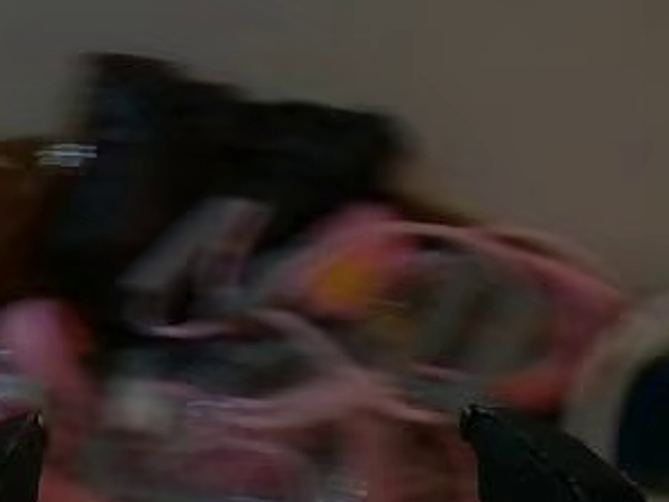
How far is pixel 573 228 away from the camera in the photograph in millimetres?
731

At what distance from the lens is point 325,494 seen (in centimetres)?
54.8

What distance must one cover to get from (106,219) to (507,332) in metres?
0.320

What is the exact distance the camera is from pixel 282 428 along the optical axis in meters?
0.577

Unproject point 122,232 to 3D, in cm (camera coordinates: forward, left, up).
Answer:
(70.4, 16.5, 1.4)

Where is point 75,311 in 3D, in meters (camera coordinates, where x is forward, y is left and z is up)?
(0.726, 0.210, -0.049)

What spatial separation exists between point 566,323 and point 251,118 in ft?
1.008

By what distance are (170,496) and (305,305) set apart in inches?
5.84

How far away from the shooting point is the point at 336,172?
0.737 metres

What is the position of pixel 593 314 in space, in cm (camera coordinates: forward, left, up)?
(63.7, -16.7, -4.2)

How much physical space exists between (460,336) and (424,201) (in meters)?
0.206

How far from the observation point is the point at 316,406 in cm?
57.5

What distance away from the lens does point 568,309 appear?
626 mm

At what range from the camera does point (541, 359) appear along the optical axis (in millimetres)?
602

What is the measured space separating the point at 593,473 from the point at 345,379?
19.52 inches

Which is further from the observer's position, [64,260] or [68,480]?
[64,260]

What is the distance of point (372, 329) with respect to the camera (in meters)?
0.607

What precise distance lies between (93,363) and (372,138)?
281mm

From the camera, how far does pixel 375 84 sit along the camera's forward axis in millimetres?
741
